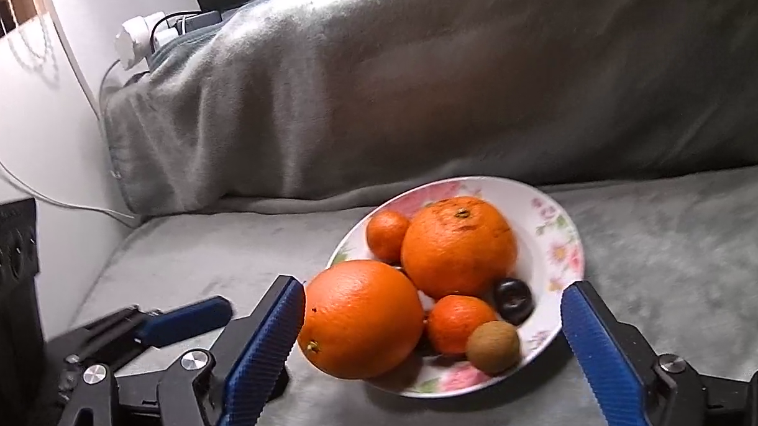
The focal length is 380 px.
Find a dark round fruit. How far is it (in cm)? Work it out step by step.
Position in the image: (512, 295)
Opposite edges: (494, 301), (533, 301)
Apparent size = 533 − 494 = 39 px
Physical size ≈ 2.3 cm
Distance from the camera = focal length × physical size / apparent size = 380 × 2.3 / 39 = 22.4 cm
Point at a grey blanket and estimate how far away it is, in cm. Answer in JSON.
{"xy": [653, 57], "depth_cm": 23.3}
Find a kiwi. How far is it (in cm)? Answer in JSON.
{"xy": [494, 343], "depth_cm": 17.0}
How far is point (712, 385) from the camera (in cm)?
6.1
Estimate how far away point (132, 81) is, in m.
0.425
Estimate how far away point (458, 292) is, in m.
0.220
